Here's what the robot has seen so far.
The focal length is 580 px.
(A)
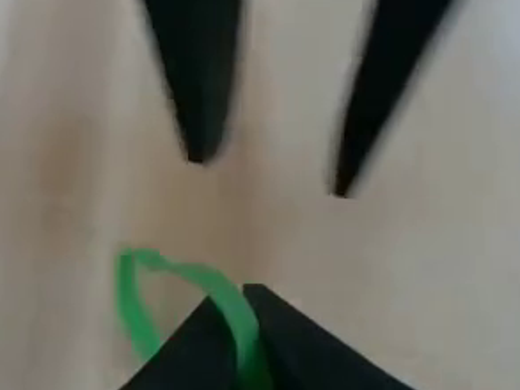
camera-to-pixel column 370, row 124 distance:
9.4cm.
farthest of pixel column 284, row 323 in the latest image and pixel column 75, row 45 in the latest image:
Pixel column 75, row 45 in the latest image.
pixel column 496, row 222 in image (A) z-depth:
16.1cm.
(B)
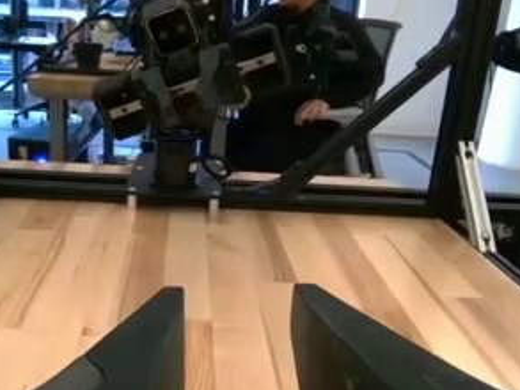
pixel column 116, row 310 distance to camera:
48.4cm.
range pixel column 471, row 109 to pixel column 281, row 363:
50.6cm.
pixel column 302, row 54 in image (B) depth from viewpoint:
212.8cm.
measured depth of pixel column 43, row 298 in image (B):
49.0cm.
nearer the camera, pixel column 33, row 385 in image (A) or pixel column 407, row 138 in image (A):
Pixel column 33, row 385 in image (A).
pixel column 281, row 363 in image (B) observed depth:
43.5cm.
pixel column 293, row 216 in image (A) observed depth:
15.4cm.
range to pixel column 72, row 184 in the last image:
76.2cm.
